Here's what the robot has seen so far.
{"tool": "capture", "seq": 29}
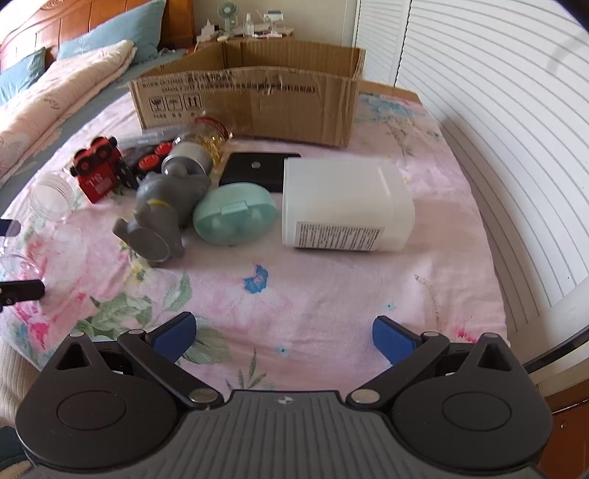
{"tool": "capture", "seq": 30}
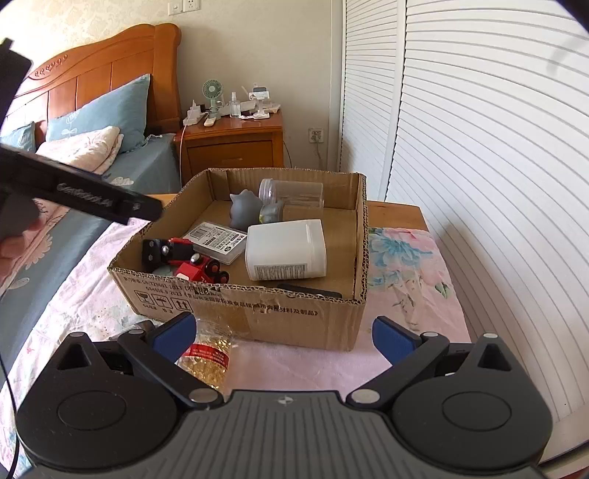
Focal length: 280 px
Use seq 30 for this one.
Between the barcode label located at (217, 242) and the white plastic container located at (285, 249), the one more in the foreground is the white plastic container.
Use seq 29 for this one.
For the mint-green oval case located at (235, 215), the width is 5.8 cm.
